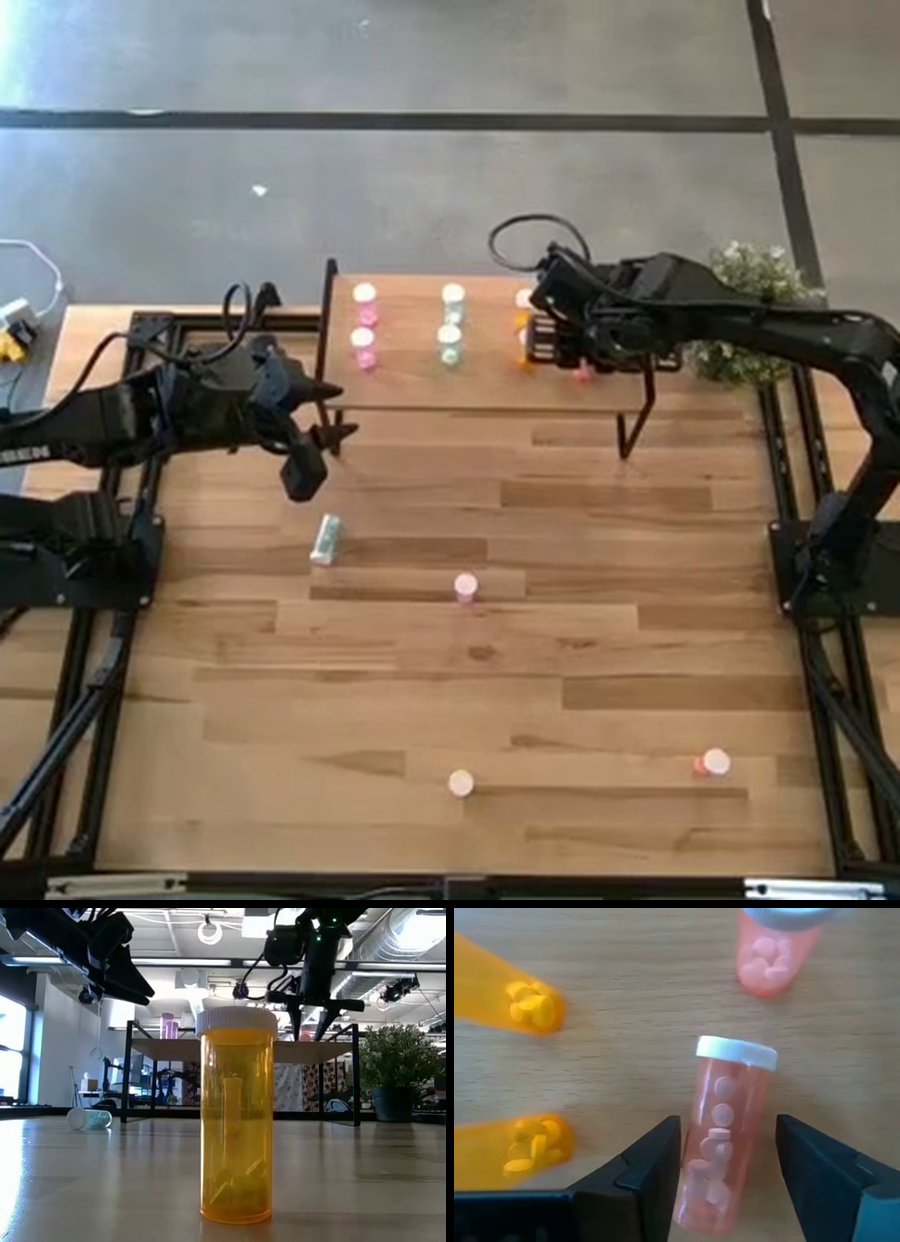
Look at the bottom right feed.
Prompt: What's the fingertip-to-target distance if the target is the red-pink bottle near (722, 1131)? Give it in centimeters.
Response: 1.4 centimeters

